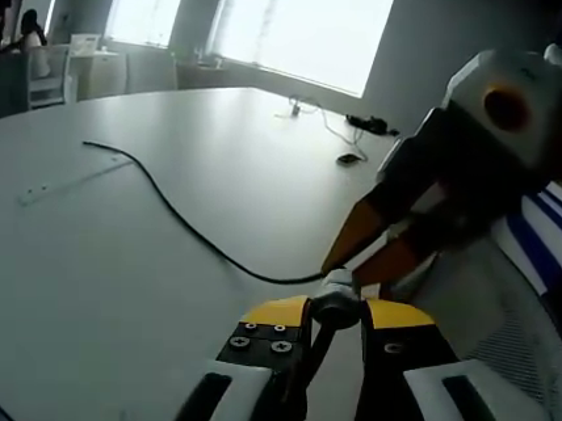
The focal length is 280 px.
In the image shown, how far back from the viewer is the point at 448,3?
153.5 cm

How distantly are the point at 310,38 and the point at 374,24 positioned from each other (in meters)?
0.640

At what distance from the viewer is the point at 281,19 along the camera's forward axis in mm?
2330

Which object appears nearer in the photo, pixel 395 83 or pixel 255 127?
pixel 255 127

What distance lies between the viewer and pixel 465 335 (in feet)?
0.808

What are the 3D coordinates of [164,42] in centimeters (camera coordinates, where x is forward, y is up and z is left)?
(301.2, 213.0, 168.2)

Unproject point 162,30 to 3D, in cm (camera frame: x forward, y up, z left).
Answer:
(297.3, 231.5, 176.3)

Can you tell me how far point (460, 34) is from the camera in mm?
1606

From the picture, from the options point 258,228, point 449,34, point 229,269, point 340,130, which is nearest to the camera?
point 229,269

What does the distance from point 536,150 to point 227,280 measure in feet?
1.200

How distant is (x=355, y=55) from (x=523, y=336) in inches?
101.09

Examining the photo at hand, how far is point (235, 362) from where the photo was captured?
0.074 meters

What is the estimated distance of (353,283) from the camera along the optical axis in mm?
125

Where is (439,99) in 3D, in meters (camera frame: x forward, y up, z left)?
(1.914, 0.924, -1.303)

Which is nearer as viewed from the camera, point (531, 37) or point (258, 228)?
point (258, 228)

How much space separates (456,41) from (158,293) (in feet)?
8.355

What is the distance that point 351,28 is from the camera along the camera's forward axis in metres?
2.091

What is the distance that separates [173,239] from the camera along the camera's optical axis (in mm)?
411

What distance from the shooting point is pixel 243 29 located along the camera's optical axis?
2543 mm

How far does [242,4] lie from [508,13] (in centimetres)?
271.8

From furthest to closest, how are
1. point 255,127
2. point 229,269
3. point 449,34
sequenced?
1. point 449,34
2. point 255,127
3. point 229,269

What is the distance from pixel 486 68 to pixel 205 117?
3.438ft
